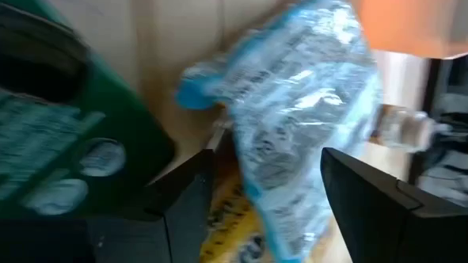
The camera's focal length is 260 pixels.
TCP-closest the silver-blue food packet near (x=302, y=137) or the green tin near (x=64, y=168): the silver-blue food packet
